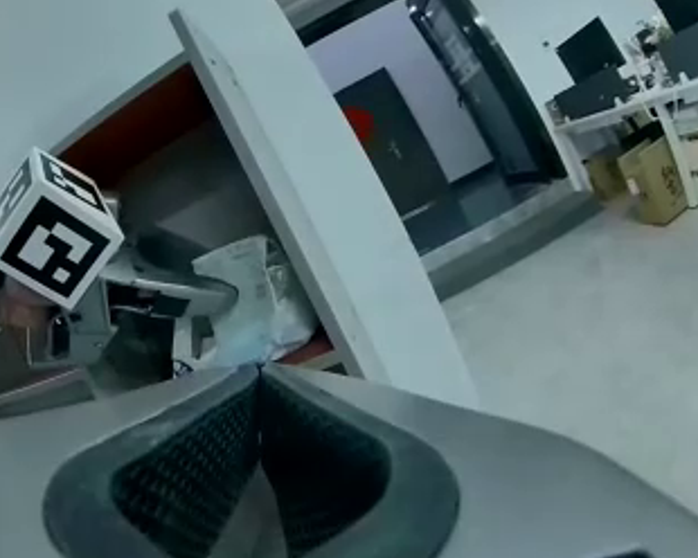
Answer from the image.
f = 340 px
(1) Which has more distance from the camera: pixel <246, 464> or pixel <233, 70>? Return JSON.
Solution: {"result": "pixel <233, 70>"}
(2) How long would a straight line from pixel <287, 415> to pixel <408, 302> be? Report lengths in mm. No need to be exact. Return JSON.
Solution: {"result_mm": 316}
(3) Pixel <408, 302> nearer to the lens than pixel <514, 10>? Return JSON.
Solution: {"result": true}
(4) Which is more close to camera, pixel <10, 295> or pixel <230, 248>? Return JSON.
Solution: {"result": "pixel <10, 295>"}
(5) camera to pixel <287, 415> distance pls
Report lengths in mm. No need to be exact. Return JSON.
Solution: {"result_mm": 100}
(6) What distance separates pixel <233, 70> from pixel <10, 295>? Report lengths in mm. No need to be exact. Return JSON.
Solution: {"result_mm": 332}
